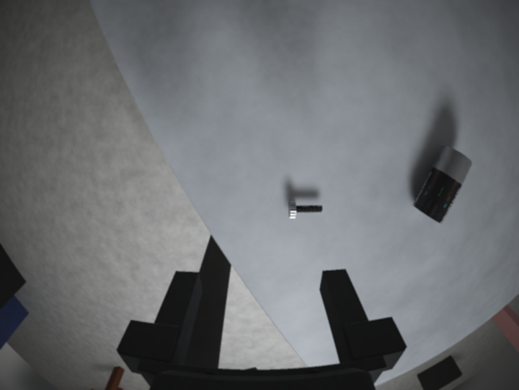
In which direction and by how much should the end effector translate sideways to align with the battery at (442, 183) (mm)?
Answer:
It comes to 150 mm right.
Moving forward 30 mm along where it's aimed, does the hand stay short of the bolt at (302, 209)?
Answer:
Yes
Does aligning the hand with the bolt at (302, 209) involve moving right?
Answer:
Yes
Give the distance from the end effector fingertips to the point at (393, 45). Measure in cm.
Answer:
20.0 cm away.
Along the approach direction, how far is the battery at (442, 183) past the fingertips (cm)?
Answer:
About 4.9 cm, forward only.
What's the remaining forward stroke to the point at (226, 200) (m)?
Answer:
Roughly 0.074 m.
